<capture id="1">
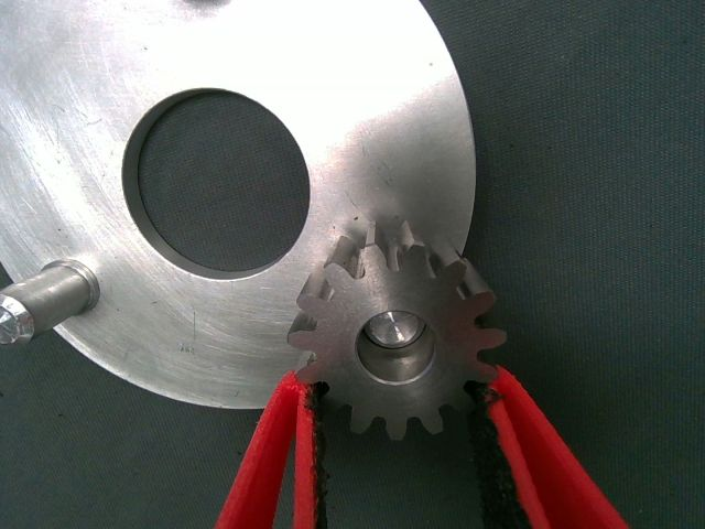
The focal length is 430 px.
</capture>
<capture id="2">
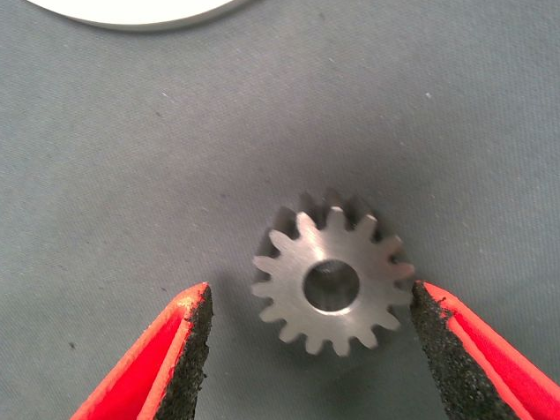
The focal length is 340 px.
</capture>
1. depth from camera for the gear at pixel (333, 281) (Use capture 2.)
Roughly 4.0 in.
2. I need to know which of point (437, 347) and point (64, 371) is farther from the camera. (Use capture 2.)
Point (64, 371).
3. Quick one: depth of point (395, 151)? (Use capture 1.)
Roughly 4.2 in.
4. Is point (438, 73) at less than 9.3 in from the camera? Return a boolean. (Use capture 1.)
True
